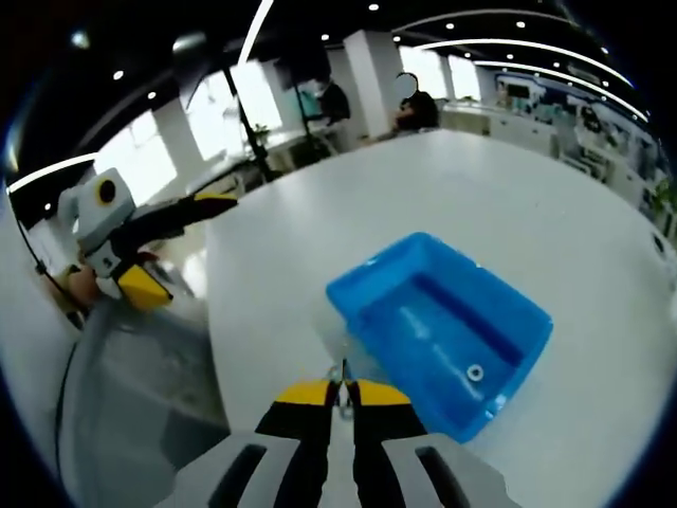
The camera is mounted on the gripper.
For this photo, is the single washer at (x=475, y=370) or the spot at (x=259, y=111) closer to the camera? The single washer at (x=475, y=370)
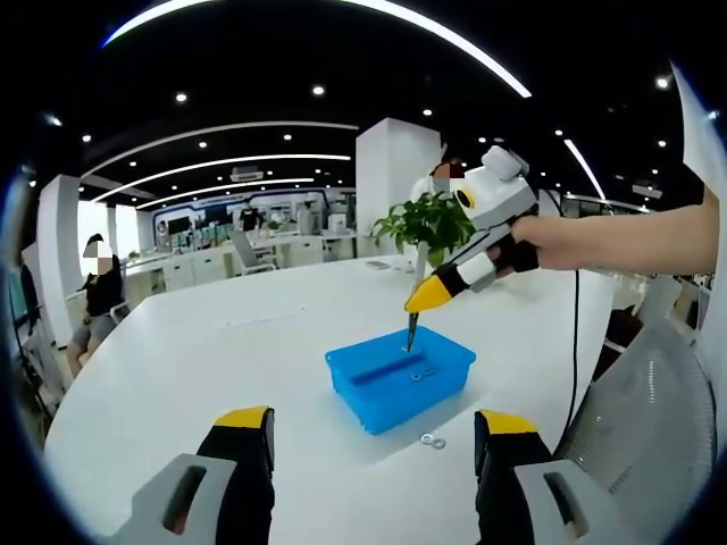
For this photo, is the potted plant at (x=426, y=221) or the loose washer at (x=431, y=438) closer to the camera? The loose washer
